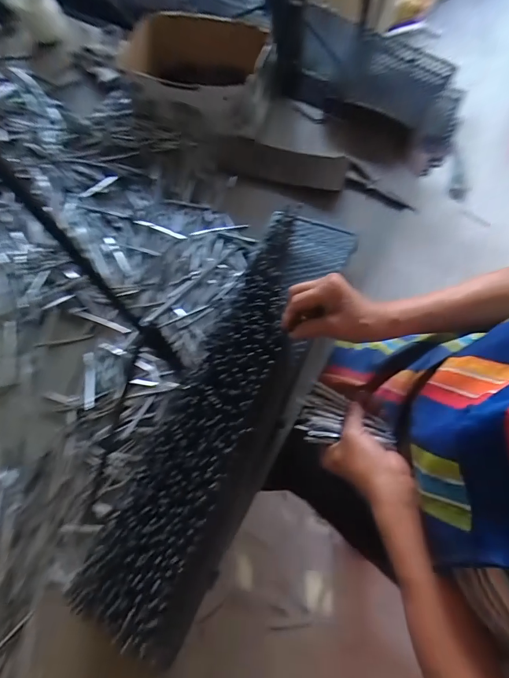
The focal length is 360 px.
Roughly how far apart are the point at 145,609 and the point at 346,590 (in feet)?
2.600

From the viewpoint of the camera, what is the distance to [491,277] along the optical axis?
41.6 cm

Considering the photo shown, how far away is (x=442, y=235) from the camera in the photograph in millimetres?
1323

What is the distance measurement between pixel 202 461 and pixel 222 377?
103 mm

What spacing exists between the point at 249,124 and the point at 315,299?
499 mm

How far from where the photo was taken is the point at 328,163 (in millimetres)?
738

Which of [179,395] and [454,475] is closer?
[454,475]

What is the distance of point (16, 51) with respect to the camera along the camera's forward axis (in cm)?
90.7

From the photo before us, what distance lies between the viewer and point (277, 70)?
0.704 meters

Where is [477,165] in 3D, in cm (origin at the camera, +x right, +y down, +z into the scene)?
(79.7, -62.1, 132.9)

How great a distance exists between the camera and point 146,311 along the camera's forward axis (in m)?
0.631

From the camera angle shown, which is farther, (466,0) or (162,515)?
(466,0)

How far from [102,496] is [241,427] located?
261 mm

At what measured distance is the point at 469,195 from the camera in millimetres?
1330

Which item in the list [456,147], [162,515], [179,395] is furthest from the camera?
[456,147]

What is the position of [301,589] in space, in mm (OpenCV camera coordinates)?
(122, 661, 951)

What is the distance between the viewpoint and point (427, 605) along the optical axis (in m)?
0.316

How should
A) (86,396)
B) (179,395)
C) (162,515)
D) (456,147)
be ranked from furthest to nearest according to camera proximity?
(456,147) → (86,396) → (179,395) → (162,515)

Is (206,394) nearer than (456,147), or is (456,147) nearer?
(206,394)

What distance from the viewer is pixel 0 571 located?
485 millimetres

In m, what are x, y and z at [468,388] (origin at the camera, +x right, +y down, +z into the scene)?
(0.196, 0.046, 0.337)

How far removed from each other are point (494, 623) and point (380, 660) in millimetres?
904

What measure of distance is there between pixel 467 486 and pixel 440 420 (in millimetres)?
63
